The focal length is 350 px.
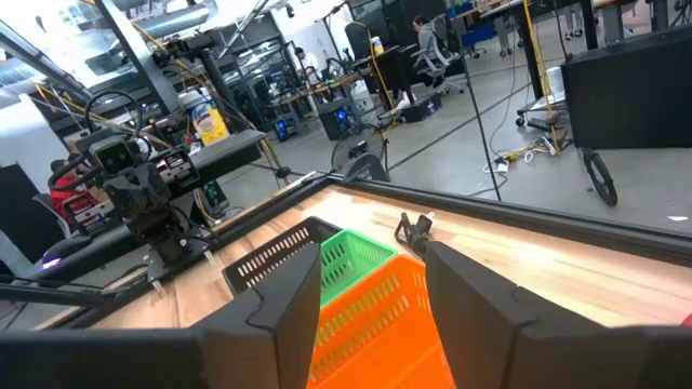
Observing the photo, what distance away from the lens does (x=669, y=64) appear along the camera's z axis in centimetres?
169.5

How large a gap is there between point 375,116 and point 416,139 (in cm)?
157.6

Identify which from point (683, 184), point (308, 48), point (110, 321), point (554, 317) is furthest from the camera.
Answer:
point (308, 48)

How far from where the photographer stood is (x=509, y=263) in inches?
14.21

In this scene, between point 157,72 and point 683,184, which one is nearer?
point 157,72

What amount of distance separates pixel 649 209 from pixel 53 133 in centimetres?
560.2

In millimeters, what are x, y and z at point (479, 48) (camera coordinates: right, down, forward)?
(2587, -2811, 6568)

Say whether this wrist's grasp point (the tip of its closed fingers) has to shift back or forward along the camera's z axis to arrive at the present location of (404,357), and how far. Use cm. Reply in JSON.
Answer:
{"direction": "forward", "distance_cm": 19.4}

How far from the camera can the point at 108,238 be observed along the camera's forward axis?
38.19 inches

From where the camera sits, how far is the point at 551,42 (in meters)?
4.14

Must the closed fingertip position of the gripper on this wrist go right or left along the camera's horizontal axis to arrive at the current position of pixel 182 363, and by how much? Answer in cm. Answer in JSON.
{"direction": "left", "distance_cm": 2.7}

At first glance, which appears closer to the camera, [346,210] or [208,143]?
[346,210]

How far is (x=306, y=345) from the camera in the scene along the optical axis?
0.08 metres

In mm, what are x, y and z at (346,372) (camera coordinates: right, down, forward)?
(4, 154, 307)

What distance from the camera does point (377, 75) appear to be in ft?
15.63

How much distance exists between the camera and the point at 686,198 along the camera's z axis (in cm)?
150.5

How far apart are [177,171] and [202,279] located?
202mm

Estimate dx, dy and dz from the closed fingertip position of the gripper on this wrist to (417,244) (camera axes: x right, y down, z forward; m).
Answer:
(0.083, 0.041, 0.325)

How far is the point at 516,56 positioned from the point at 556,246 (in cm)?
624.7

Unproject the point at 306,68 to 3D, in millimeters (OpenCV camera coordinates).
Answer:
(-512, -1824, 4970)

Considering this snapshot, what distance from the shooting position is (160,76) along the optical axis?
1013 mm

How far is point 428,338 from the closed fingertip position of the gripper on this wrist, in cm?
23.8

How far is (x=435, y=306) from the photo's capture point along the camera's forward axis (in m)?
0.10

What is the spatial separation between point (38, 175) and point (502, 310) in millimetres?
5656

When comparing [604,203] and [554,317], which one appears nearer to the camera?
[554,317]

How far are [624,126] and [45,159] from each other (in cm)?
571.4

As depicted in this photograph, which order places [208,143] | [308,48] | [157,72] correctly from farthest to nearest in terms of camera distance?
1. [308,48]
2. [208,143]
3. [157,72]
